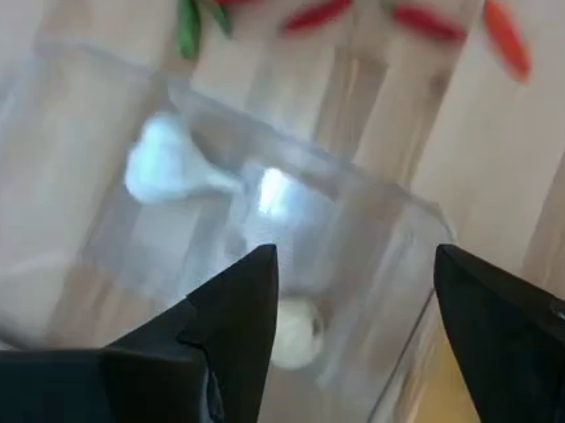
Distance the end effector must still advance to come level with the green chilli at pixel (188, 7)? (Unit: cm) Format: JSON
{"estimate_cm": 23.4}
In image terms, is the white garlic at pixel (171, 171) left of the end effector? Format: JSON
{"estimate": true}
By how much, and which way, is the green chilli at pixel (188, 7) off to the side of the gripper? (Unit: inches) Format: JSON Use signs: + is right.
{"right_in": -4.1}
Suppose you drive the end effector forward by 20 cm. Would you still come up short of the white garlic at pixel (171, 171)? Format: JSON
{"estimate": false}
